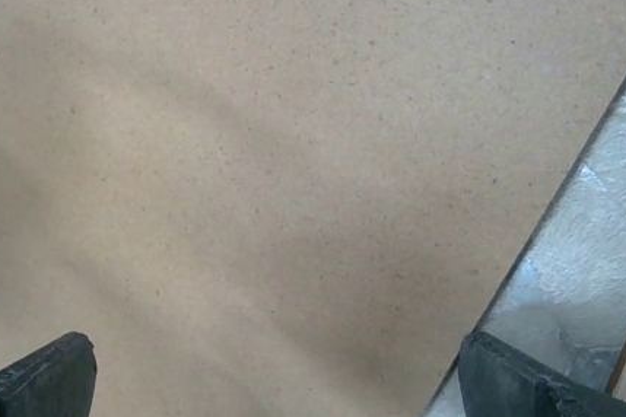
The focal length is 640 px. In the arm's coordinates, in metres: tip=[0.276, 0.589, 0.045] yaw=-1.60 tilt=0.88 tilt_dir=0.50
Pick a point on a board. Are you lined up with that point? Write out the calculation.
Board: at (209, 134)
Where the gripper would land if it went straight down: (323, 324)
Gap right in the picture ≈ -0.035 m
Gap up in the picture ≈ 0.051 m
Picture right, in the arm's axes = (cos(yaw), sin(yaw)) = (cos(-1.60), sin(-1.60)) = (-0.029, -1.000)
Picture up, in the arm's axes = (-sin(yaw), cos(yaw)) = (1.000, -0.029)
Move = gap right * picture right + gap up * picture up = -0.035 * (-0.029, -1.000) + 0.051 * (1.000, -0.029) = (0.052, 0.034) m
Target = tip + move = (0.276, 0.589) + (0.052, 0.034) = (0.328, 0.623) m
Length of the move = sqrt(0.052^2 + 0.034^2) = 0.062 m
Lined up (within 0.02 m)? 0.062 >= 0.02, so no
